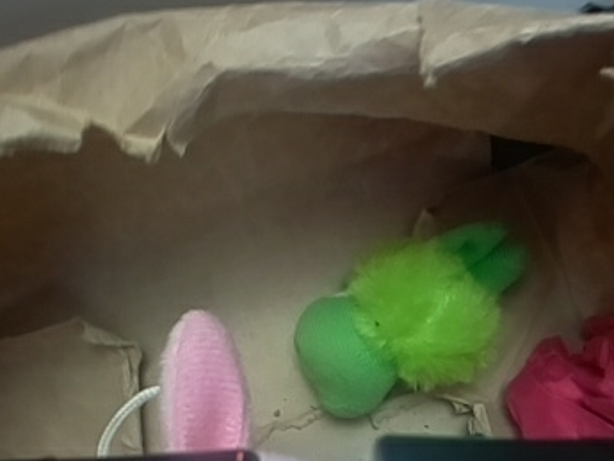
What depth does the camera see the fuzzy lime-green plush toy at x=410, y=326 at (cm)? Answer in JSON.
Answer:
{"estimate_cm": 16.4}
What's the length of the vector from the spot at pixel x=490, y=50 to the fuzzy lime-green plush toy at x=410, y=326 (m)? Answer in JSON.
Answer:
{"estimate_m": 0.087}
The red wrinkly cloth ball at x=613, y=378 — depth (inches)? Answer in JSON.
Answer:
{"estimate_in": 6.0}
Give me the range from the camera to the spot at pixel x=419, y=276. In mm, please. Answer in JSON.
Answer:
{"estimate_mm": 165}
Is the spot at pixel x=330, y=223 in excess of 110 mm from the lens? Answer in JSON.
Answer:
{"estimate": true}
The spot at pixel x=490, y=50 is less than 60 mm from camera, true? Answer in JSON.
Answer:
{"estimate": false}
